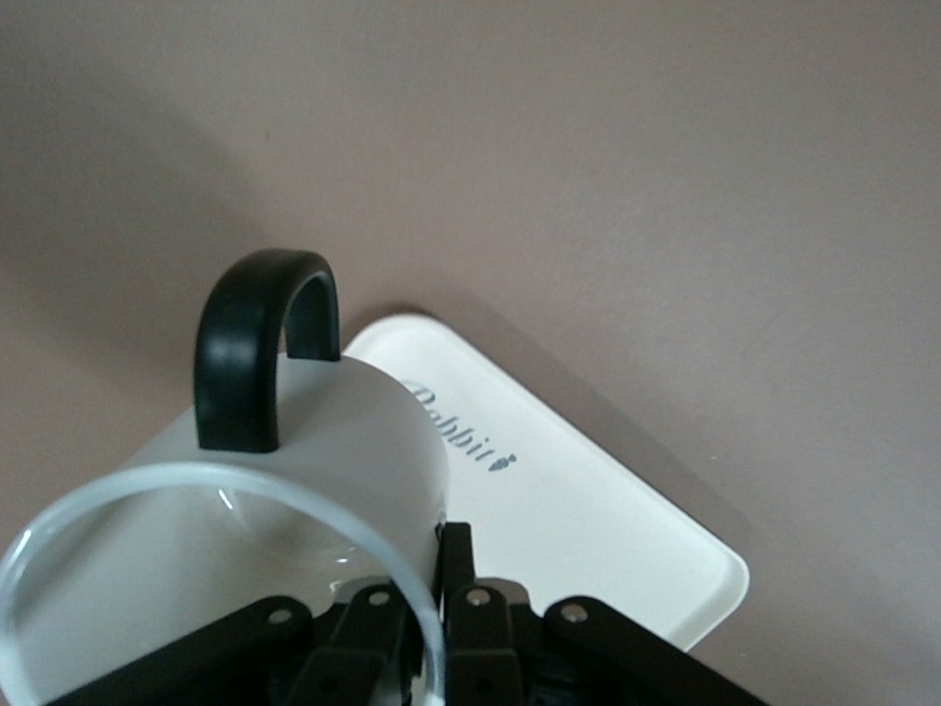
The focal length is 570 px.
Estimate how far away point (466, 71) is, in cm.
25.6
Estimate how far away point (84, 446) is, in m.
0.293
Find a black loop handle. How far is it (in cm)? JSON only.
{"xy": [272, 290], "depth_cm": 11.4}
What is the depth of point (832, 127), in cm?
28.4
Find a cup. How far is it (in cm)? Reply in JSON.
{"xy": [299, 484], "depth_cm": 10.6}
